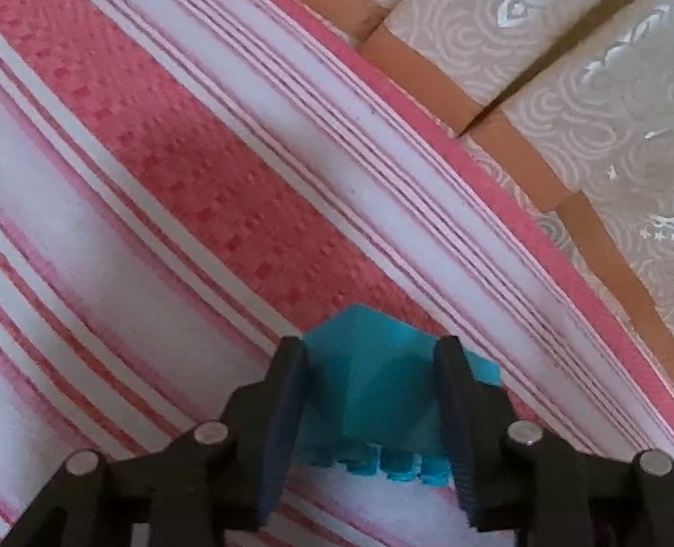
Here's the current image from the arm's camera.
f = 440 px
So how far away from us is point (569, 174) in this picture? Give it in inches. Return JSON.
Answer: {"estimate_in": 11.0}
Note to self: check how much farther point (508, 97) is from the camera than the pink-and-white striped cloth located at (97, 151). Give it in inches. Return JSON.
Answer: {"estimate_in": 5.3}
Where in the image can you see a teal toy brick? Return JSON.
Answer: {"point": [364, 381]}
